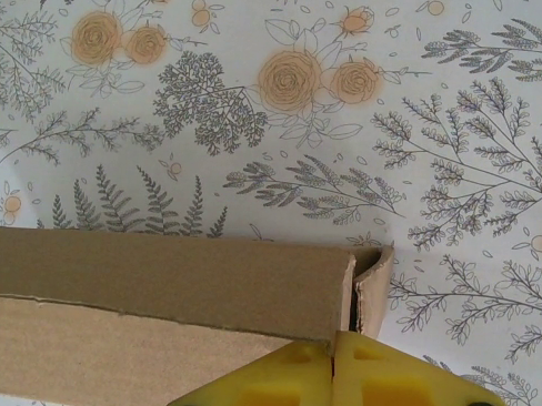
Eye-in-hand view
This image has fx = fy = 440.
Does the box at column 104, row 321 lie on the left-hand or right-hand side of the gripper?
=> left
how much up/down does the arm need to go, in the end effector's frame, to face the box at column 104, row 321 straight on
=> 4 millimetres up
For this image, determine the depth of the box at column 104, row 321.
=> 98 millimetres
